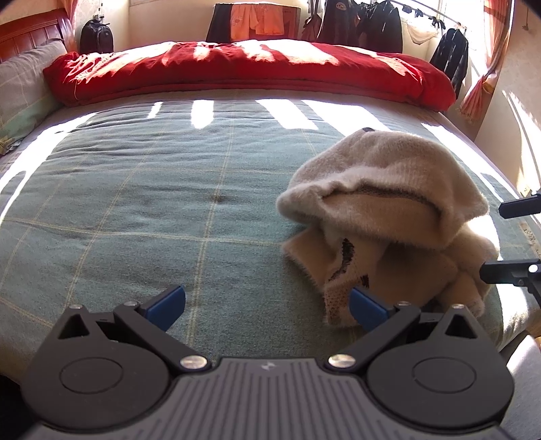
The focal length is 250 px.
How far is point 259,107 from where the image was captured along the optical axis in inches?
24.67

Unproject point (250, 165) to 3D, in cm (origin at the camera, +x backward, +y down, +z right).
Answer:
(-41.1, -8.9, -3.3)

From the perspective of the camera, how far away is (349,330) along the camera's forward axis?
0.730ft

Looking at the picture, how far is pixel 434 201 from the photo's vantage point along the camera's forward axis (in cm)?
19.8

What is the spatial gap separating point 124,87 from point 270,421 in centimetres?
98.8

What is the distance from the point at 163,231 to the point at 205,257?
71 mm

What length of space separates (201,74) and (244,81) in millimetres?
147

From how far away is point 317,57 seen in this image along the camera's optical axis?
0.756 metres

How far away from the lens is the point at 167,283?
9.68 inches

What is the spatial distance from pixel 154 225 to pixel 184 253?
0.068 metres

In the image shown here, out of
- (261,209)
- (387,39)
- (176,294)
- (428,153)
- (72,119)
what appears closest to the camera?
(176,294)

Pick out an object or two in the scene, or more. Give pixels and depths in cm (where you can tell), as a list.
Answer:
- green checked bedspread (152, 202): 33.3 cm
- cream fuzzy sweater (388, 216): 21.2 cm
- rolled red quilt (250, 70): 72.4 cm
- rail (431, 11)

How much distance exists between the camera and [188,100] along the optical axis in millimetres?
661

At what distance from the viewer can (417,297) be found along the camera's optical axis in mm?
222

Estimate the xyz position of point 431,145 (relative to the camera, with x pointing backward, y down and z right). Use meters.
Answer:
(-0.210, -0.077, 0.164)

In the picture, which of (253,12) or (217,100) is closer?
(217,100)

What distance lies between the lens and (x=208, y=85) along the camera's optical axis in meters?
0.733
